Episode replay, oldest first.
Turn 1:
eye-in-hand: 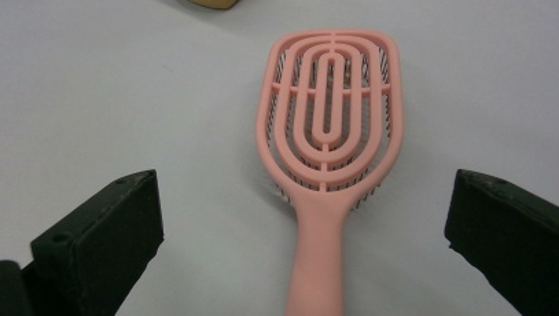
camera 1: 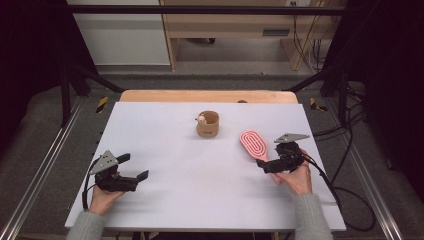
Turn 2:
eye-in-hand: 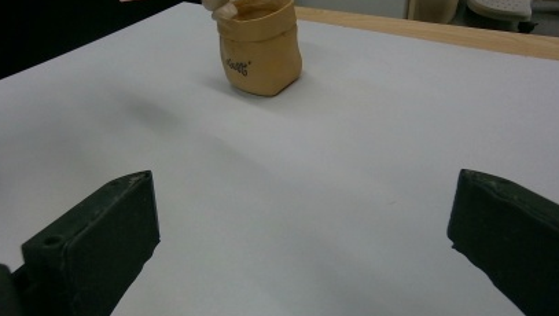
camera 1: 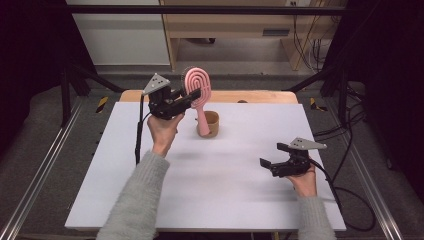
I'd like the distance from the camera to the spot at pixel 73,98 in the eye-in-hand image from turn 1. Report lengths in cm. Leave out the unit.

21.2

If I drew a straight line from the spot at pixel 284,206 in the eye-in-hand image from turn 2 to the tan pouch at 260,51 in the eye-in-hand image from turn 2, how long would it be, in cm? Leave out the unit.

14.9

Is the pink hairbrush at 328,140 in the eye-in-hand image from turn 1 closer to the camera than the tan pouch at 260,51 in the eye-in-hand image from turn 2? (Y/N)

Y.

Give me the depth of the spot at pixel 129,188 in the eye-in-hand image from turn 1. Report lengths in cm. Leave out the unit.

7.6

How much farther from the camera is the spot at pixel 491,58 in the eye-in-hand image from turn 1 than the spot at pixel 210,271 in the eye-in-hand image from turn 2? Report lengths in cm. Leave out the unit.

3.3

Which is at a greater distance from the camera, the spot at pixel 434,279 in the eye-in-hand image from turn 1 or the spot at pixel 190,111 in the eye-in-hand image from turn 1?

spot at pixel 190,111 in the eye-in-hand image from turn 1

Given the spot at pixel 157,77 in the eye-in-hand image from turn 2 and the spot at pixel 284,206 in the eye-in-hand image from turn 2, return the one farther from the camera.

spot at pixel 157,77 in the eye-in-hand image from turn 2

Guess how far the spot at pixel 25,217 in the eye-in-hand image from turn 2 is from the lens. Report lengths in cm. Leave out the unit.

23.4

